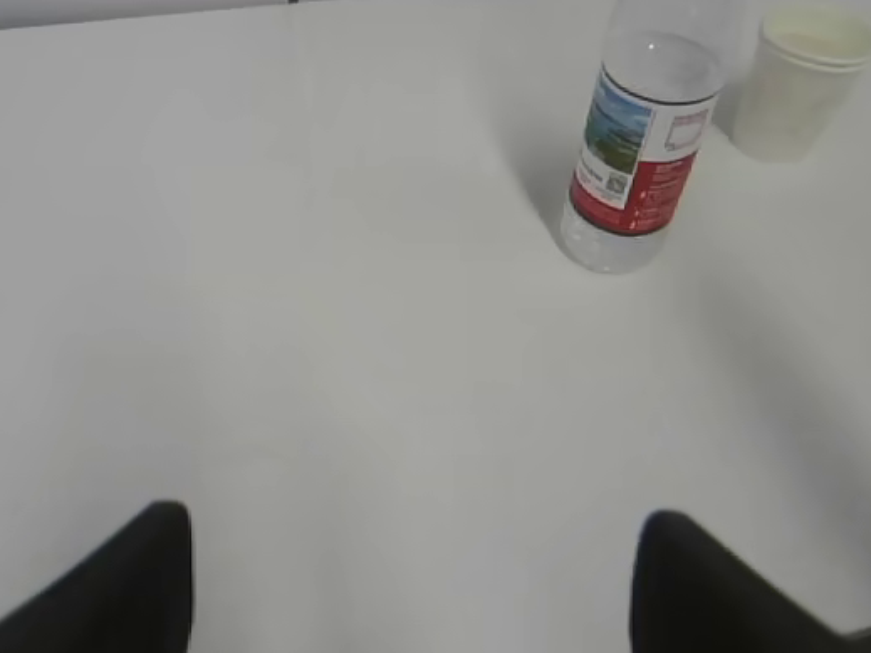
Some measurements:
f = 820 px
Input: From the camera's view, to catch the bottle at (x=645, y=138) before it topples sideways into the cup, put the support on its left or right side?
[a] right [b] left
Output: a
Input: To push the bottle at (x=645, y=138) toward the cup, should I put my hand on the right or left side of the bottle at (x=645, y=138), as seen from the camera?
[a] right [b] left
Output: b
